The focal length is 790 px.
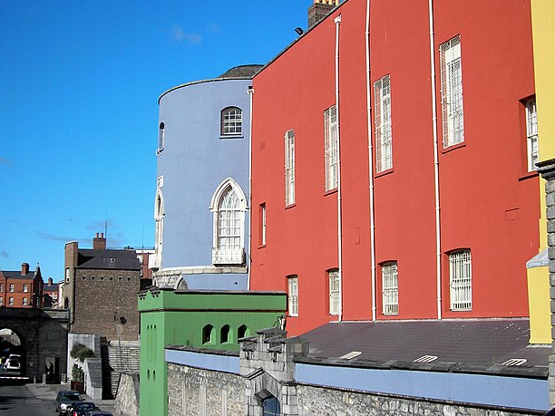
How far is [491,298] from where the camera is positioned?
1803 centimetres

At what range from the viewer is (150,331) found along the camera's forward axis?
34.5 meters

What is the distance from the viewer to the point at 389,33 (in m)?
22.7

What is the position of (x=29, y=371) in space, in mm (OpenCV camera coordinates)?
(-20976, 13800, 66703)

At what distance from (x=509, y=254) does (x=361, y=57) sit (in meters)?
9.18

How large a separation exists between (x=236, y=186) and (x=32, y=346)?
39.7 m

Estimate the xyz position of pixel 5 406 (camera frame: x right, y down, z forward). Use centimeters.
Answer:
(-1662, 1215, 4830)

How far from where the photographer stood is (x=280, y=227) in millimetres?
30415

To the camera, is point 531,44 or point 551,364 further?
point 531,44

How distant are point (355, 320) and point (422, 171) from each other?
570cm

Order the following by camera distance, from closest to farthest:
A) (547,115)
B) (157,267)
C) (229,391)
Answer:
1. (547,115)
2. (229,391)
3. (157,267)

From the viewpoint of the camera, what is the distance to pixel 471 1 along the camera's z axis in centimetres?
1909

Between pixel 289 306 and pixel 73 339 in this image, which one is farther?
pixel 73 339

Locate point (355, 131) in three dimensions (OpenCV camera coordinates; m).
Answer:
(2.41, -2.37, 24.45)

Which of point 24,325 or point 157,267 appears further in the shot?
point 24,325

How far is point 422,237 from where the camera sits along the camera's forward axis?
68.4 ft

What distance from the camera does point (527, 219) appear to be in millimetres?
17034

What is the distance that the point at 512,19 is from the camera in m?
17.6

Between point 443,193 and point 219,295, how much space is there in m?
13.8

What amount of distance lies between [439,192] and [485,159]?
198 centimetres

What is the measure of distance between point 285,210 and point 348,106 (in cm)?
640

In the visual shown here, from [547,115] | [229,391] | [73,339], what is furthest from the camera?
[73,339]

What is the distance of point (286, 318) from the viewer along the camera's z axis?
100 ft
